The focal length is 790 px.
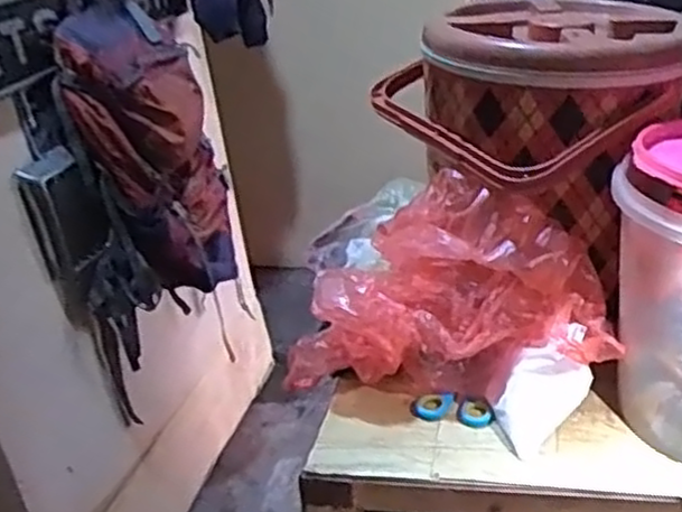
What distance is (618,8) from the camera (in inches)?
32.88

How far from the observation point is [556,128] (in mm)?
706

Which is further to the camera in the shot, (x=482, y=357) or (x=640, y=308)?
(x=482, y=357)

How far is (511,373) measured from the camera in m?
0.72

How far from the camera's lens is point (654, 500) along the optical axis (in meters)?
0.62

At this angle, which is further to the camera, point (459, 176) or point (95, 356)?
point (95, 356)

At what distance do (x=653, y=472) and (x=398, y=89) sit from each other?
0.48 metres

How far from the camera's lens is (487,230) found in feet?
2.30

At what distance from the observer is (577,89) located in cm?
68.7

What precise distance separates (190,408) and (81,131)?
854 mm

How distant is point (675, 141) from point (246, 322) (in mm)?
1698

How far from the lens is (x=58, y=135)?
1591mm

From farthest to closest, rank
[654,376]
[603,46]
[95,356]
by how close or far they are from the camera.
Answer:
[95,356], [603,46], [654,376]

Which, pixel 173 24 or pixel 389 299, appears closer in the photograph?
pixel 389 299

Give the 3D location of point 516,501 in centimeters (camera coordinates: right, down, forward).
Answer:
(15.1, 21.2, 64.8)

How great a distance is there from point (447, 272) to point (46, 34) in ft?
3.62

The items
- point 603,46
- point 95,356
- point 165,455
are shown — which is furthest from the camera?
point 165,455

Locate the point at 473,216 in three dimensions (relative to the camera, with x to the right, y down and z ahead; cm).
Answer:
(12.0, -3.5, 70.2)

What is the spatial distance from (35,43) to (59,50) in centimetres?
5.2

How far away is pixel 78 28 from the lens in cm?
161.3

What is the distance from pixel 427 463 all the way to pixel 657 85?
1.306 feet

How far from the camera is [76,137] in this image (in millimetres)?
1619

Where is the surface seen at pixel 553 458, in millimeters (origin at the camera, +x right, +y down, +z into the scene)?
(189, 180, 666)
